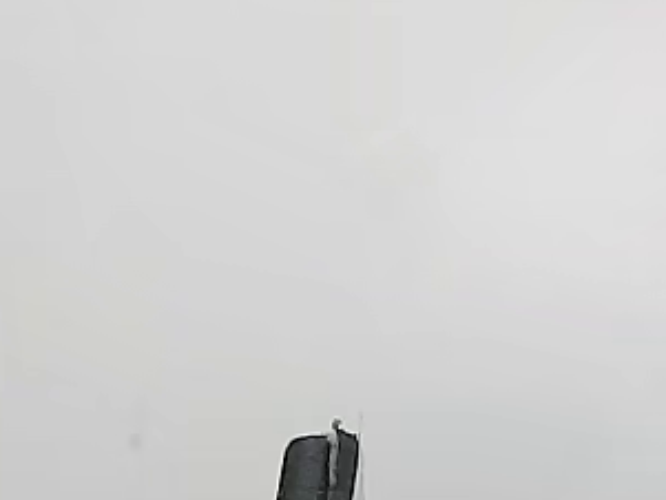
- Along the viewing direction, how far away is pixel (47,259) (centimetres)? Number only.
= 24.5
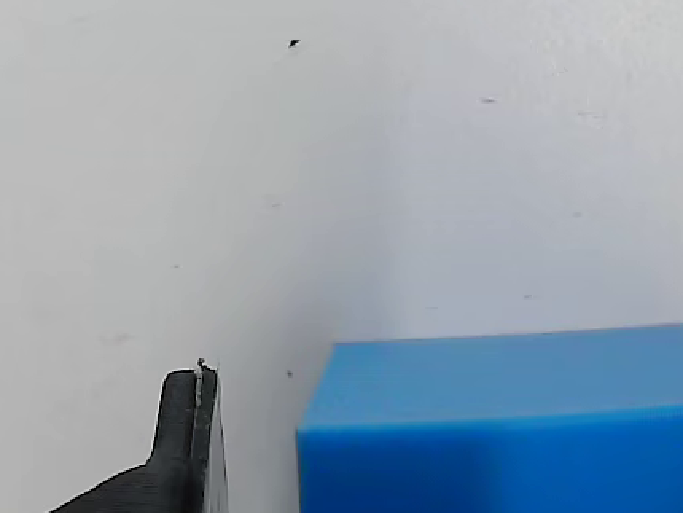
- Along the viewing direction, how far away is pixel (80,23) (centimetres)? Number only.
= 15.2
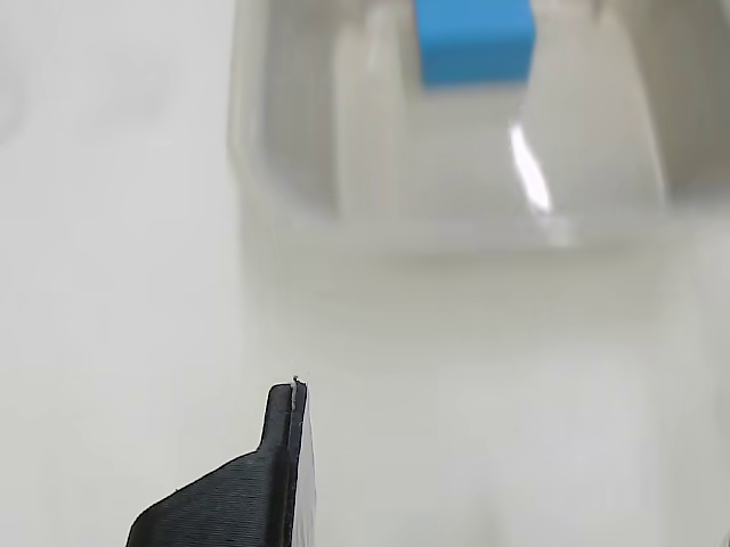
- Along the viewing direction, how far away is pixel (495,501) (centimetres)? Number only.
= 29.4
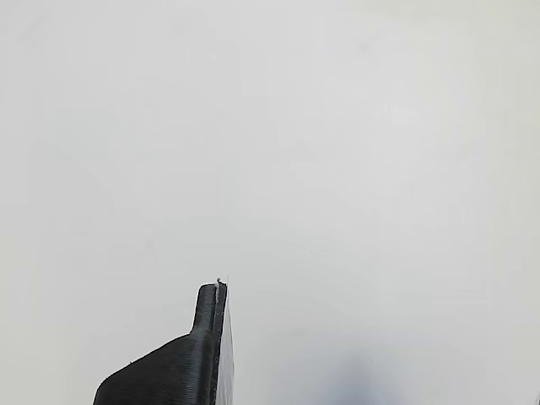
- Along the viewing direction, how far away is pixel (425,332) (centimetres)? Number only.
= 26.0
